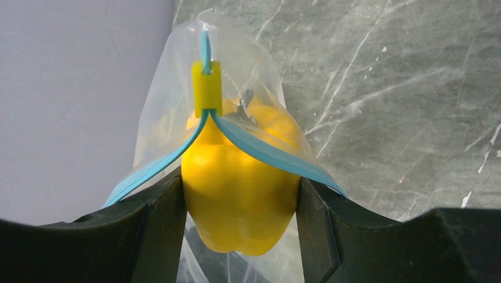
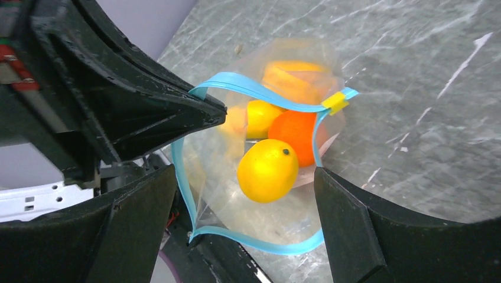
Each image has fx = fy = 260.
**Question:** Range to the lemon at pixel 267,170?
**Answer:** 26.6 cm.

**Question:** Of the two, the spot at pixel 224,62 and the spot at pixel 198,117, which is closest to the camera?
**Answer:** Pretty sure it's the spot at pixel 198,117.

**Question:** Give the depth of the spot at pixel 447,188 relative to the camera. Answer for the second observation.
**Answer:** The camera is 29.8 cm from the spot at pixel 447,188.

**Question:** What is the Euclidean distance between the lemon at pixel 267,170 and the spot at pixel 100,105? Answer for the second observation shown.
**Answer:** About 16.7 cm apart.

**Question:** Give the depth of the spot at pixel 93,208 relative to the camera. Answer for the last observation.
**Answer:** I'd estimate 8.3 cm.

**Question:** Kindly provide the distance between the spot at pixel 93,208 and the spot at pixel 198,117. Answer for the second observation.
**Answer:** I'd say 10.9 cm.

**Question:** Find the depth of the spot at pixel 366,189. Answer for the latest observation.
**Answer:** Roughly 33.6 cm.

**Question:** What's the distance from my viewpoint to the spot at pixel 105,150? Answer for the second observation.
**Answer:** About 15.5 cm.

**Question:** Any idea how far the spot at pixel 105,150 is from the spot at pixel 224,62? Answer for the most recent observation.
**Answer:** Just about 37.3 cm.

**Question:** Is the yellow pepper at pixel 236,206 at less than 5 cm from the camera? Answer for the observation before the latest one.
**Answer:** no

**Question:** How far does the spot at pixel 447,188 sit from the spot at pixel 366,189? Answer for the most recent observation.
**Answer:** Around 8.8 cm.

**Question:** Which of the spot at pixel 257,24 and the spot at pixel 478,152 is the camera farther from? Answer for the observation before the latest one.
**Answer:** The more distant is the spot at pixel 257,24.

